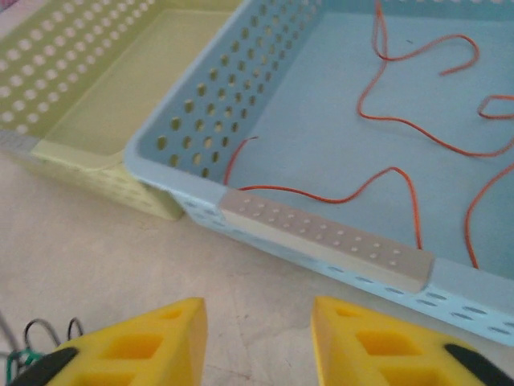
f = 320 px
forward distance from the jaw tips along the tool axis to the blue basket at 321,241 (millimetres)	27
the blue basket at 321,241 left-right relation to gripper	right
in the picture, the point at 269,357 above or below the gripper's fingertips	below
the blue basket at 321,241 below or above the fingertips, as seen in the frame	above
